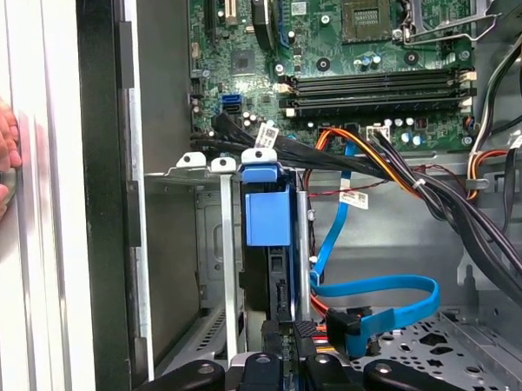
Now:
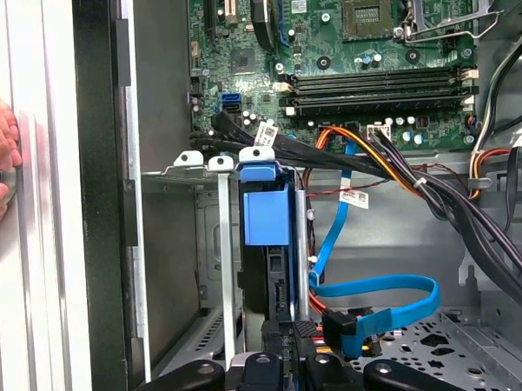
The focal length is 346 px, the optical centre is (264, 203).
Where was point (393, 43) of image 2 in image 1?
[392, 45]
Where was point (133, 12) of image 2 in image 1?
[136, 14]
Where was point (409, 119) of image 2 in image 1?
[408, 120]
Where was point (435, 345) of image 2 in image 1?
[434, 344]
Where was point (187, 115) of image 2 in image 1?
[187, 116]
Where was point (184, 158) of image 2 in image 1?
[187, 159]
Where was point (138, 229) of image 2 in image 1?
[141, 230]
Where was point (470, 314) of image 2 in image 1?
[468, 314]
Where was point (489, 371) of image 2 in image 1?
[487, 369]
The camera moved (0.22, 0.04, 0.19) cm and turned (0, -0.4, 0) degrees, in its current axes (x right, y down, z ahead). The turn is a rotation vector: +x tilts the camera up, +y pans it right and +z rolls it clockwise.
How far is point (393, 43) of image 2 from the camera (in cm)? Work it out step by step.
Match in image 1: (392, 45)
Lens distortion: small
Without the rotation = (392, 45) rotated by (0, 0.4, 0) degrees = (395, 45)
Disparity in x = 395 - 393 = 2 px, too small to triangulate
Depth by eye ≈ 29.4 cm
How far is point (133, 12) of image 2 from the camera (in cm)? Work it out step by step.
Match in image 1: (136, 14)
Lens distortion: small
Without the rotation = (136, 14) rotated by (0, 0.4, 0) degrees = (139, 14)
Disparity in x = 139 - 133 = 6 px, too small to triangulate
Depth by eye ≈ 16.4 cm
